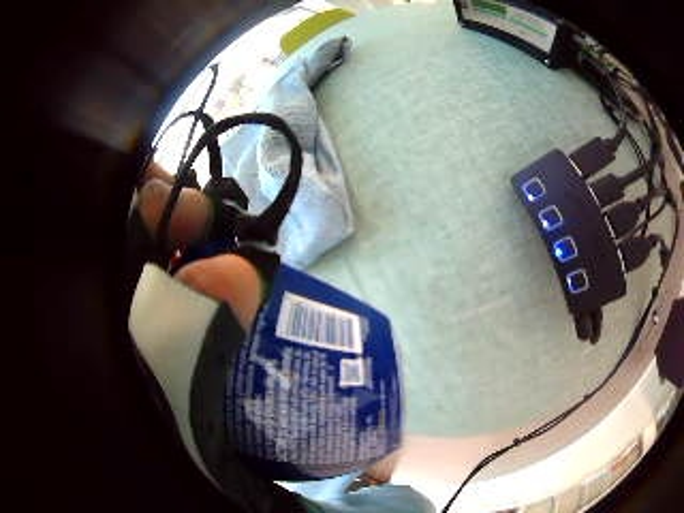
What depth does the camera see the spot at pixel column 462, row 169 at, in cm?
11
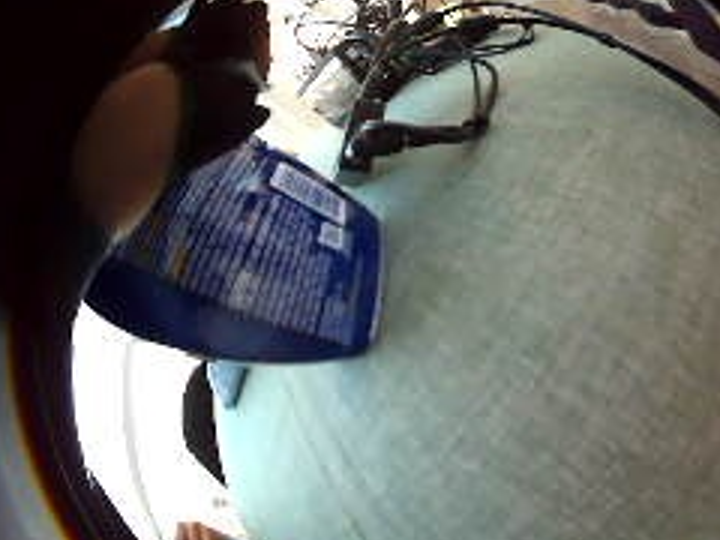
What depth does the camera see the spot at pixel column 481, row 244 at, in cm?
8
